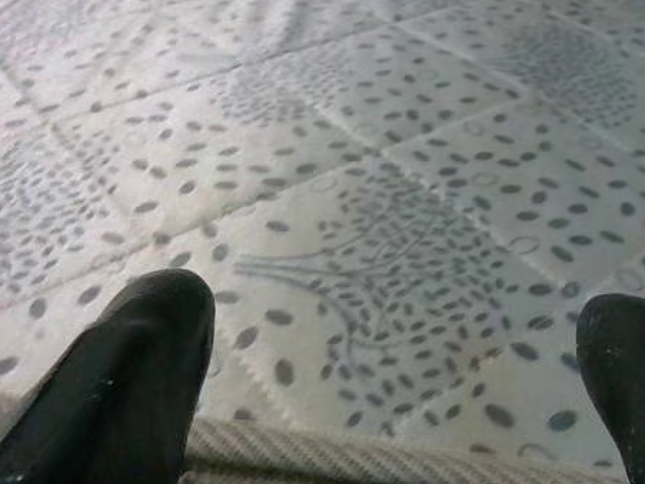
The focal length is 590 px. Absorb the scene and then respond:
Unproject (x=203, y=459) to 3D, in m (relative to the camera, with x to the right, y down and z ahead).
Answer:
(-0.031, 0.057, 0.151)

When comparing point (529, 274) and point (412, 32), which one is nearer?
point (529, 274)

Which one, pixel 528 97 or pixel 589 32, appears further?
pixel 589 32

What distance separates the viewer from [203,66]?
0.310 m

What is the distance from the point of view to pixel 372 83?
0.294 meters

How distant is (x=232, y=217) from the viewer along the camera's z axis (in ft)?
0.718

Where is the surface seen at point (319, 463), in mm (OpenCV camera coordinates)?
(-1, 58, 148)

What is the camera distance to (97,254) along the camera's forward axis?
20.7cm

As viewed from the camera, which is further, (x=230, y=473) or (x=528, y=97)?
(x=528, y=97)

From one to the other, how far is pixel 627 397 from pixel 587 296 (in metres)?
0.113

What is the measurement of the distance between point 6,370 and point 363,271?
0.367 ft

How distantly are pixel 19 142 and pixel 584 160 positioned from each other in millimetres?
245

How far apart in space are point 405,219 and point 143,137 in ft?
0.405

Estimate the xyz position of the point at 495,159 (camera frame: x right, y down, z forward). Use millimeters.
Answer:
(74, -35, 244)

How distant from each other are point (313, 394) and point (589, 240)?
0.119 meters

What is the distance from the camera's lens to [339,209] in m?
0.220

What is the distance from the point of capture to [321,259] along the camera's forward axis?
0.200 m

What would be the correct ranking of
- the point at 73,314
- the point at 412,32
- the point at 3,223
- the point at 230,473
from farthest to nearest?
the point at 412,32 > the point at 3,223 > the point at 73,314 > the point at 230,473

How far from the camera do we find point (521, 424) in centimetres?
15.2

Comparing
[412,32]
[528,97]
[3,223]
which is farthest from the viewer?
[412,32]

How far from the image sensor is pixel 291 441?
0.496 feet

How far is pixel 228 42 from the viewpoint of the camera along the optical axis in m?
0.331
